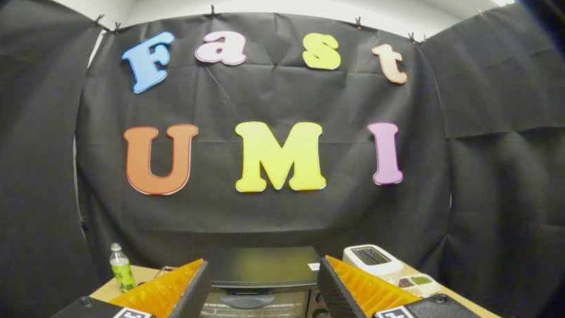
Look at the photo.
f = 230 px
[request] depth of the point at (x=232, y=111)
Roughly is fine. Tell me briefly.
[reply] 87 centimeters from the camera.
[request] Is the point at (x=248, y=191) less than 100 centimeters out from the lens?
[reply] Yes.
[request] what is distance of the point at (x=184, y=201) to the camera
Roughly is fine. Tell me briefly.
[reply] Around 77 centimeters.
